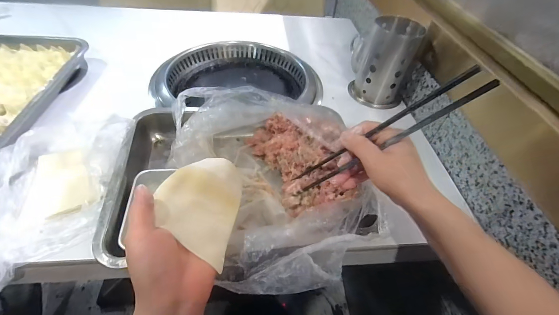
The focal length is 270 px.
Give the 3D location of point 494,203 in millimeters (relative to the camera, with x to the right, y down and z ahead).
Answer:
(305, 66, 387)

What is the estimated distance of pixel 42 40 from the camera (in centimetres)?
58.9

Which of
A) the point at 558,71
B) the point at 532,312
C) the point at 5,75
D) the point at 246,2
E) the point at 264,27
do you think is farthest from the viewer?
the point at 246,2

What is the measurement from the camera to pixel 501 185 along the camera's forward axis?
37.8 cm

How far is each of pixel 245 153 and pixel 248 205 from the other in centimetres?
10.5

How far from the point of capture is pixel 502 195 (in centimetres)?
37.6

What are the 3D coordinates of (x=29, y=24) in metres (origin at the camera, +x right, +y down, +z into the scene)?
(-0.653, -0.348, 0.716)

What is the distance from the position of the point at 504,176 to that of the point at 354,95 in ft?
1.062

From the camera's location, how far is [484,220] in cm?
40.3

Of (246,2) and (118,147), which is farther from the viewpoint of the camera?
(246,2)

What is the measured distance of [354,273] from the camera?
103.0cm

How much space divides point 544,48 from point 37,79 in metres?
0.815

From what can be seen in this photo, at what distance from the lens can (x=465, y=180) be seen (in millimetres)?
442

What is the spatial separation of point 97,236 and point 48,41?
1.724 ft

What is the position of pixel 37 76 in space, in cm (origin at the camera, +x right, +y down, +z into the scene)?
(-45.5, -15.3, 51.5)

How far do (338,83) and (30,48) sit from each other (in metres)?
0.668

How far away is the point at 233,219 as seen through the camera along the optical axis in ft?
0.970

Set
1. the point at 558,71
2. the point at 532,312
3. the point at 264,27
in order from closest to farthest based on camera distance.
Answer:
the point at 532,312 → the point at 558,71 → the point at 264,27

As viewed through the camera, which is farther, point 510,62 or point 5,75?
point 5,75

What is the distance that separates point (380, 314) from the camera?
95.4cm

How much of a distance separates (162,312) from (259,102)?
303 mm

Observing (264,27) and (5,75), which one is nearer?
(5,75)

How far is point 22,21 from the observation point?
2.389 feet
